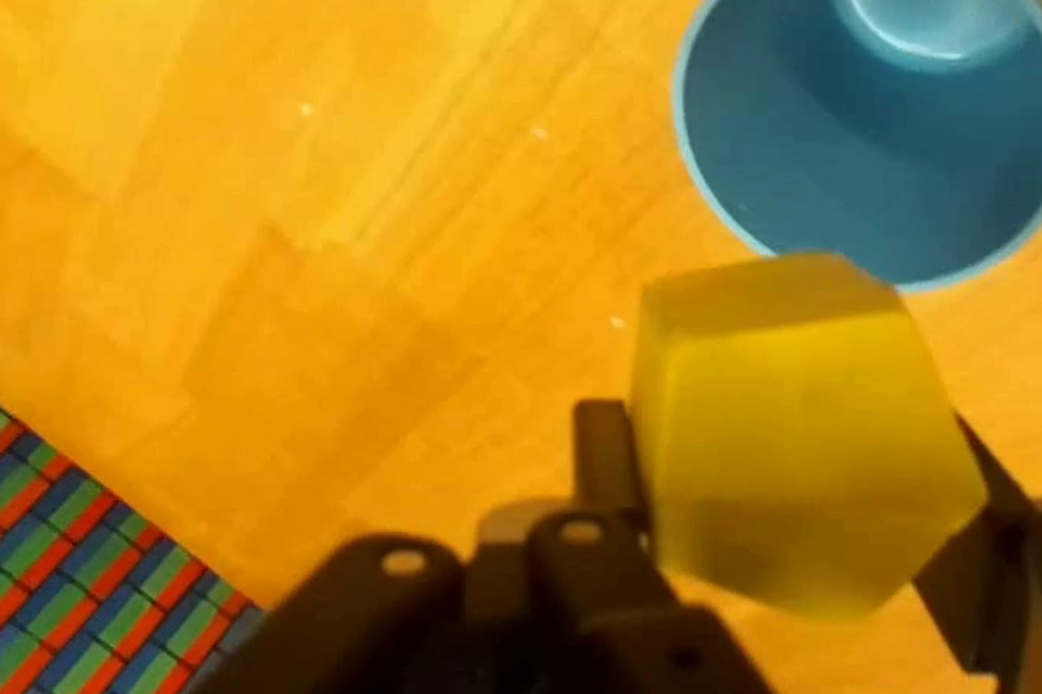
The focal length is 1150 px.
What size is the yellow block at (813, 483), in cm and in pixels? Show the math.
Physical size ≈ 5.0 cm
Edge pixels: (773, 260), (838, 617)
Apparent size = √((838 − 773)² + (617 − 260)²) = 363 px
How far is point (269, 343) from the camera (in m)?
0.493
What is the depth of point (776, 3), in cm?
27.0
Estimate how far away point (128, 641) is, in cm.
80.5
